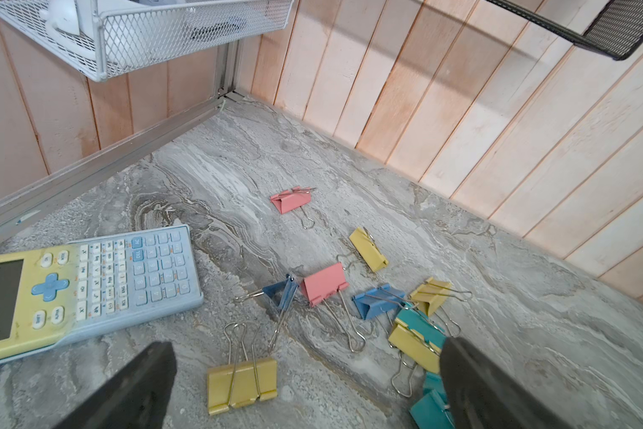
gripper to the yellow clip: go left or go right?
=> Left
If the hand keeps moving straight where it points, how far until the fingertips are level with the yellow clip? No need to be exact.
=> Approx. 62 millimeters
how much left or right till im lined up with the yellow-and-blue calculator
No need to be exact.
=> Left: 180 millimeters
How far forward of the tool tip is the yellow-and-blue calculator, along the tool axis? No need to be exact.
=> Approx. 92 millimeters
Quick one: in the hand's frame, is the yellow clip up or down from the tool line, and how far? No need to be exact.
=> Down: 124 millimeters
